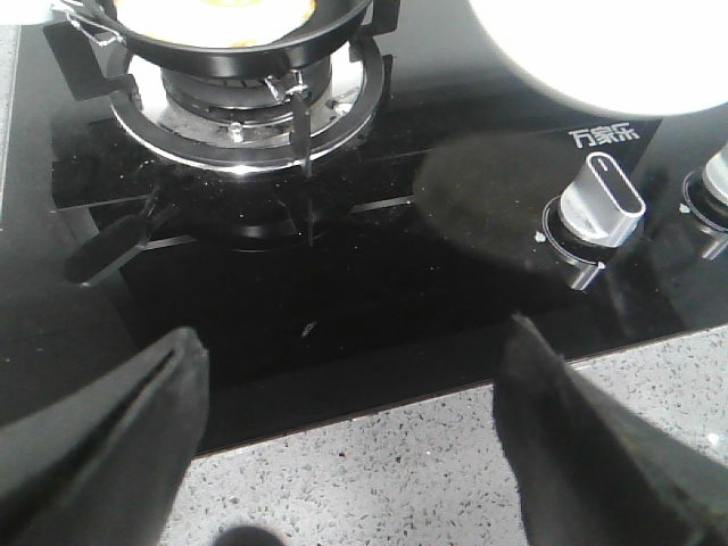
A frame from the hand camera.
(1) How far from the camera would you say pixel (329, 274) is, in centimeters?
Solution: 29.2cm
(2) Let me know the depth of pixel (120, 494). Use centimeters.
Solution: 7.9cm
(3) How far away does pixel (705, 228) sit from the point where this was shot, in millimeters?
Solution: 323mm
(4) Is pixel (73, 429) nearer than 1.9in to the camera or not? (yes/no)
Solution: no
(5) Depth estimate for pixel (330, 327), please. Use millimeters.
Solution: 274mm
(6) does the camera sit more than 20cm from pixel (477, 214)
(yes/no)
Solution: yes
